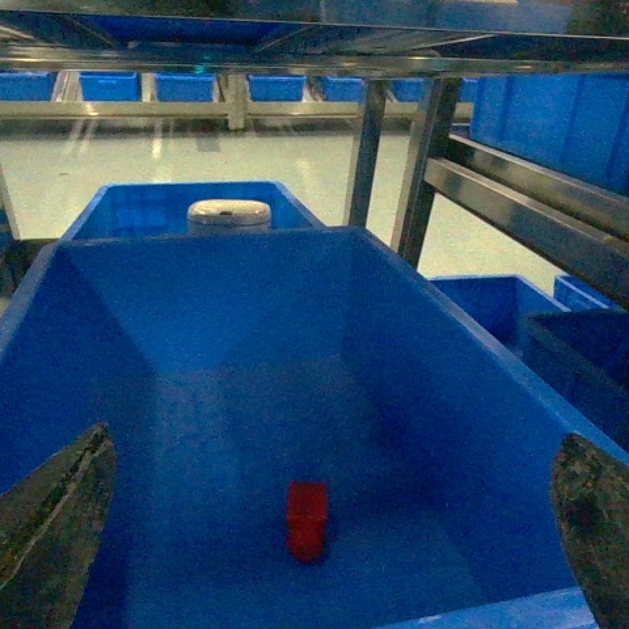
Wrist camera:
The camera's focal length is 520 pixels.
Prompt: Measure how far the red block is from the gripper's fingertips.
[A] 32 centimetres
[B] 22 centimetres
Response: [A] 32 centimetres

